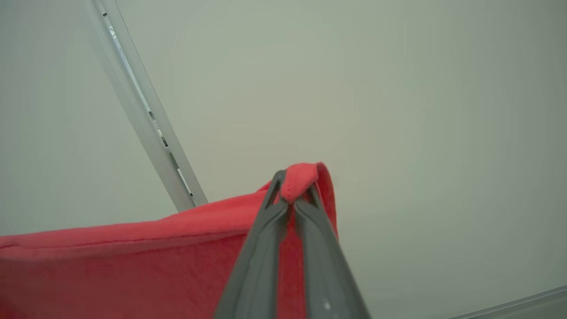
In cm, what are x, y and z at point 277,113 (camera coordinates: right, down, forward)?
(-1.0, -9.6, 46.7)

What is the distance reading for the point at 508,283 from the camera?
554 millimetres

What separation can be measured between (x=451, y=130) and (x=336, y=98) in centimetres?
26.3

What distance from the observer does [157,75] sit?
46.2cm

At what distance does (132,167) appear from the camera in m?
0.511

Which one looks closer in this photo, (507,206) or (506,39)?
(506,39)

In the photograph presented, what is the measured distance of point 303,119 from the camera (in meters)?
0.468

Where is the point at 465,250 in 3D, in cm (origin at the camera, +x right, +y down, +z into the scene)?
(46.3, 23.2, 53.4)

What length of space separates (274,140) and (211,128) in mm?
143

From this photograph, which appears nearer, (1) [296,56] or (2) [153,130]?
(1) [296,56]

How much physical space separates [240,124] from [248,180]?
13.0 cm

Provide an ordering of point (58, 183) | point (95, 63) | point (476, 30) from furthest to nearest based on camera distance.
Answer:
point (58, 183)
point (95, 63)
point (476, 30)

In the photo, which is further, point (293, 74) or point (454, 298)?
point (454, 298)

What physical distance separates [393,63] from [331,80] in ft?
0.416

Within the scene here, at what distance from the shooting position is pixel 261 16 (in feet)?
1.384

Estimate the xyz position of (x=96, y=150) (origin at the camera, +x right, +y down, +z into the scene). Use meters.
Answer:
(-0.438, -0.020, 0.504)

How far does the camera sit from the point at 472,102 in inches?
17.75

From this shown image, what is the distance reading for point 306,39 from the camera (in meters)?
0.428

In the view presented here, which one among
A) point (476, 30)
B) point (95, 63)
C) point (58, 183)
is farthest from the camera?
point (58, 183)

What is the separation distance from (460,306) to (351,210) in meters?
0.434

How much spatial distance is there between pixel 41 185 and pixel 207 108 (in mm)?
486

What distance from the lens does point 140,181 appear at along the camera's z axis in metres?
0.518

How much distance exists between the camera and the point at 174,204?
1.737ft
